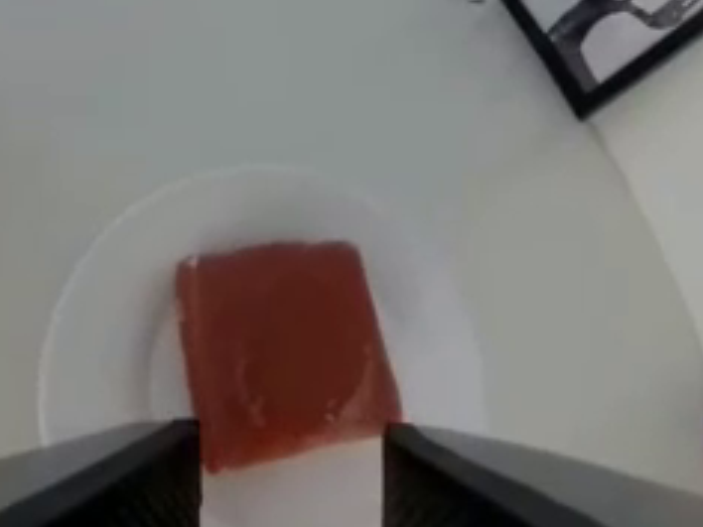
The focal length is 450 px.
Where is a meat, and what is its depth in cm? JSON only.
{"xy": [284, 355], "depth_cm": 12.2}
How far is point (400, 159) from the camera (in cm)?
22.1
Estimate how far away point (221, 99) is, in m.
0.190
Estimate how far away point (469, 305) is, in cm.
19.6
